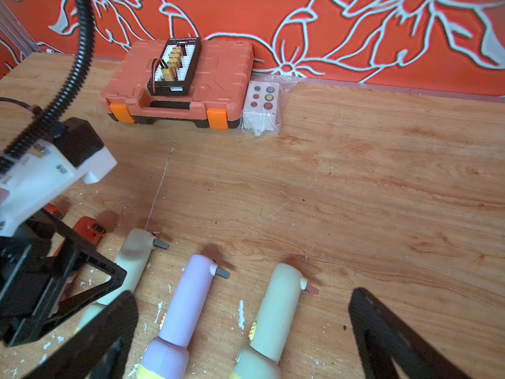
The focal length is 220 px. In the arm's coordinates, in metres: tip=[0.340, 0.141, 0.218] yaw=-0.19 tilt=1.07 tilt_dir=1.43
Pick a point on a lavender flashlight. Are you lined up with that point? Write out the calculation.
Lavender flashlight: at (164, 361)
Going straight down, the gripper lands at: (258, 324)
Offset right in the image ≈ -0.092 m
Offset up in the image ≈ -0.030 m
Image right, in the arm's axes = (cos(yaw), sin(yaw)) = (cos(-0.19), sin(-0.19)) = (0.982, -0.189)
Image up, in the arm's axes = (-sin(yaw), cos(yaw)) = (0.189, 0.982)
Move = offset right * image right + offset up * image up = -0.092 * (0.982, -0.189) + (-0.030) * (0.189, 0.982) = (-0.096, -0.012) m
Target = tip + move = (0.340, 0.141) + (-0.096, -0.012) = (0.244, 0.129) m
Distance to move = sqrt((-0.096)^2 + (-0.012)^2) = 0.097 m
Lined up (within 0.02 m)? 0.097 >= 0.02, so no
